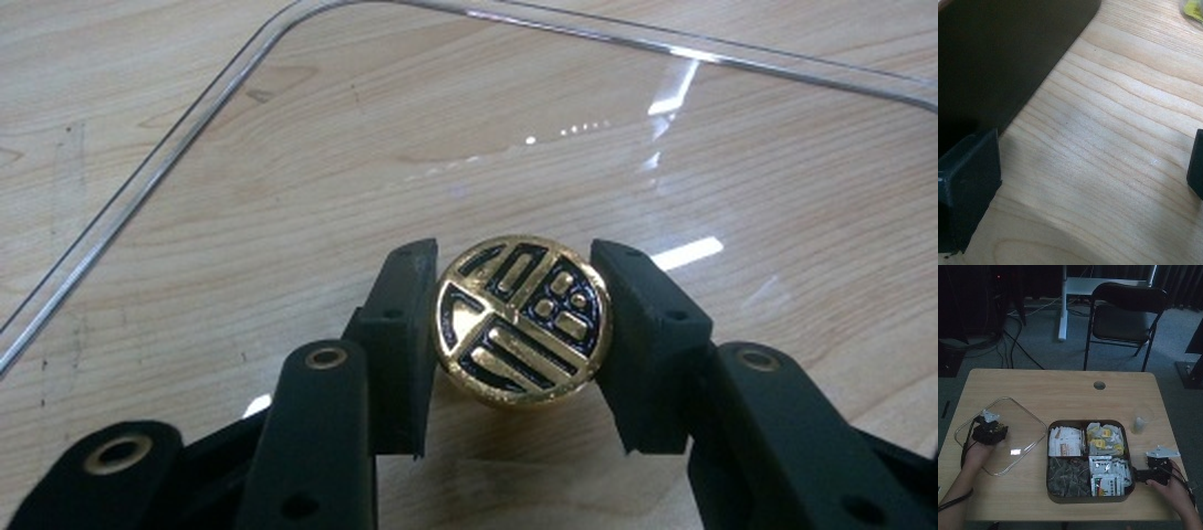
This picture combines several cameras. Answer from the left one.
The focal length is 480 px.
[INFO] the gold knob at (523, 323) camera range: 0.09 m
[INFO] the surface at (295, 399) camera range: 0.06 m
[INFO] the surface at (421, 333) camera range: 0.08 m
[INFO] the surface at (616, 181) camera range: 0.14 m
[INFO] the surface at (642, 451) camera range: 0.08 m
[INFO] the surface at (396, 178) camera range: 0.14 m
